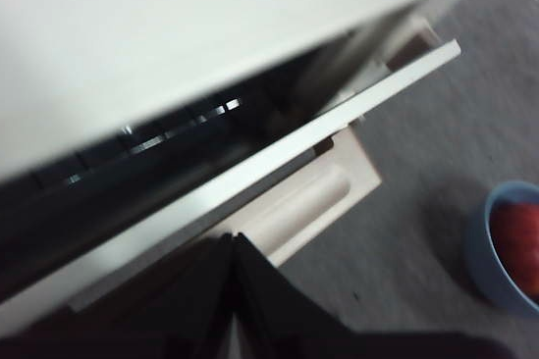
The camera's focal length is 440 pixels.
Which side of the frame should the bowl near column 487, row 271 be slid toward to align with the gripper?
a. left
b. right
a
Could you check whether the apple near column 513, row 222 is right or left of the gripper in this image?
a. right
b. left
a
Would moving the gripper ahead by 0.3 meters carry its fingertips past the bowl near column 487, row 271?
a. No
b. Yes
b
